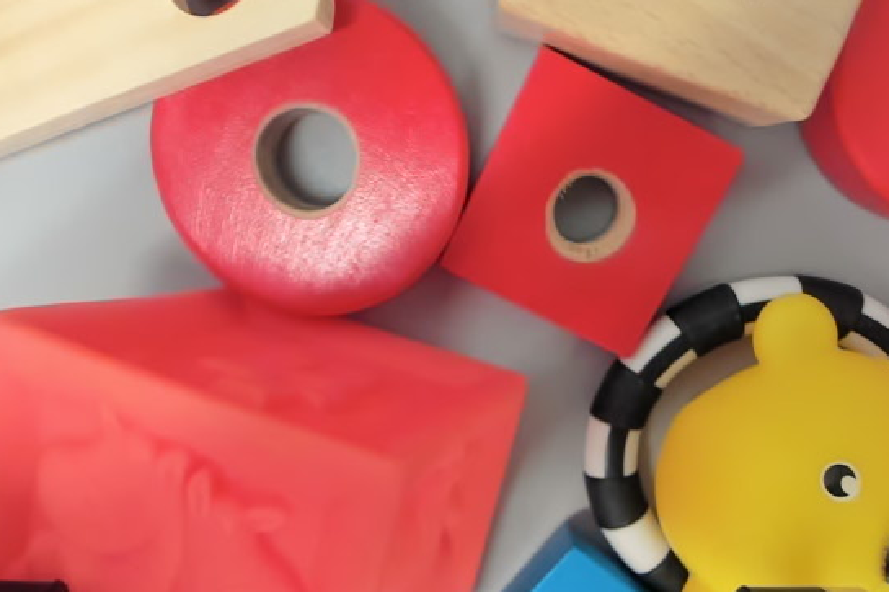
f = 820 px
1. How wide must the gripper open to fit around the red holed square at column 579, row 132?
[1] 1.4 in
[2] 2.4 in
1
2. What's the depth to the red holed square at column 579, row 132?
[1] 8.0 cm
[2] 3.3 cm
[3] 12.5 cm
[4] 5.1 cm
3
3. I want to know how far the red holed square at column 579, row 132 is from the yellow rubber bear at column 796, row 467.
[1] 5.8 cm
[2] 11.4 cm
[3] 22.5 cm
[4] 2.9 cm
1
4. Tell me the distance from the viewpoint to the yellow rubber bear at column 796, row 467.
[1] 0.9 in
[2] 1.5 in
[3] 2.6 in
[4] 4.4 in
4
